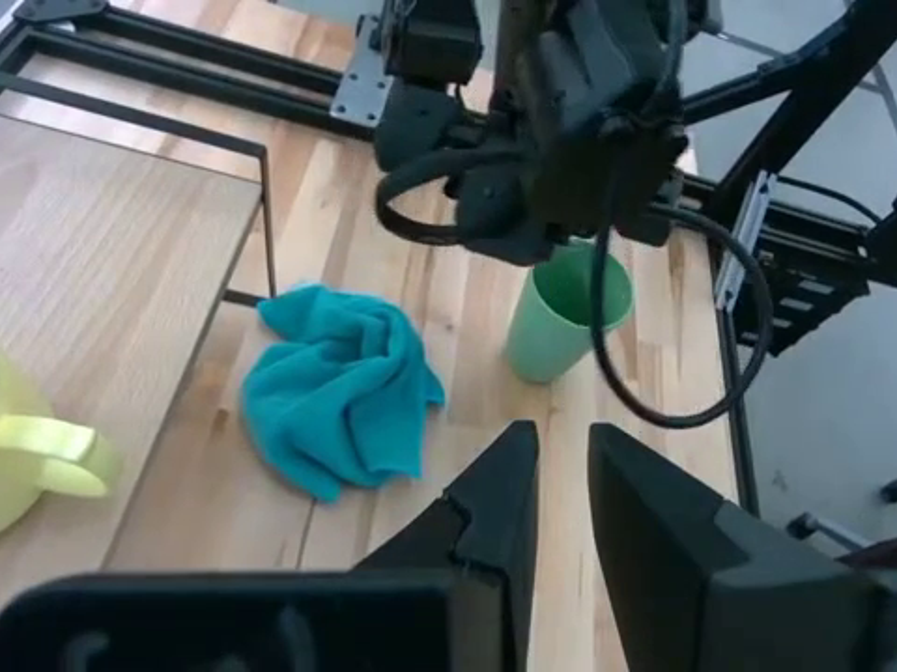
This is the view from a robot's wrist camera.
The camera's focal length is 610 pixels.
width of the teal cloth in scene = 13.9 cm
